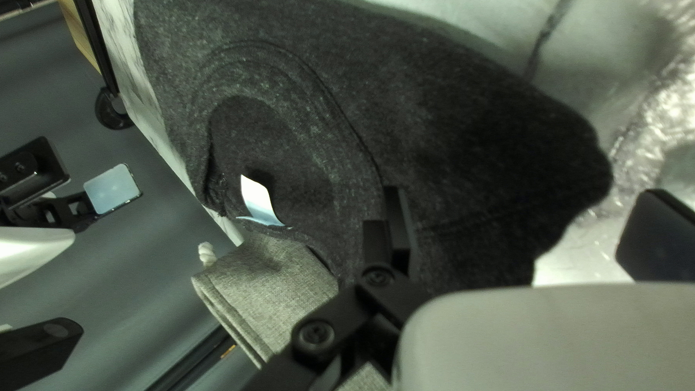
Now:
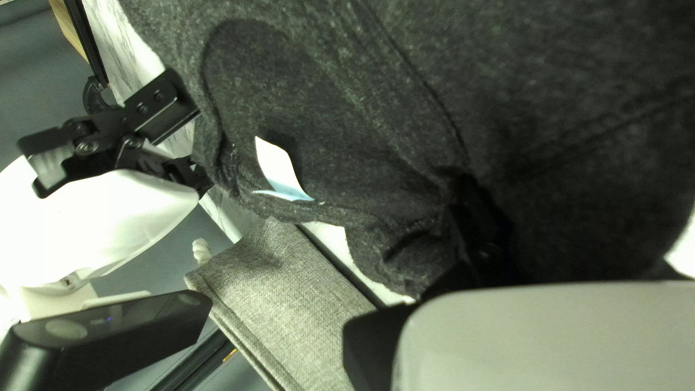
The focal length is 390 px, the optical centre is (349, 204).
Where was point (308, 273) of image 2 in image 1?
[304, 276]
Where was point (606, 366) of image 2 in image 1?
on the gripper
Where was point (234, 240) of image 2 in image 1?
[236, 243]
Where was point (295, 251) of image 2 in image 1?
[293, 256]
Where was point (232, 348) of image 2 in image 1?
[232, 344]
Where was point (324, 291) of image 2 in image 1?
[318, 292]
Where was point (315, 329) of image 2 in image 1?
hidden
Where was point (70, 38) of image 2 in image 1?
[82, 49]
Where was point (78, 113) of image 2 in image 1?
[88, 120]
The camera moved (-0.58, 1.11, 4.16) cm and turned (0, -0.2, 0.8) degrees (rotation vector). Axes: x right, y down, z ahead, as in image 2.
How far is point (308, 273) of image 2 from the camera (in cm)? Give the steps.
Match in image 1: (304, 276)
Lens distortion: small
With the camera's turn undone = (304, 276) rotated by (0, 0.2, -0.8) degrees = (306, 277)
Disparity in y = 277 - 273 = 4 px, too small to triangulate
Estimated depth ≈ 37.0 cm
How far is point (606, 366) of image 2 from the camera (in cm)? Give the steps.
Match in image 1: it moves with the camera, so can't triangulate
Estimated depth ≈ 6.2 cm
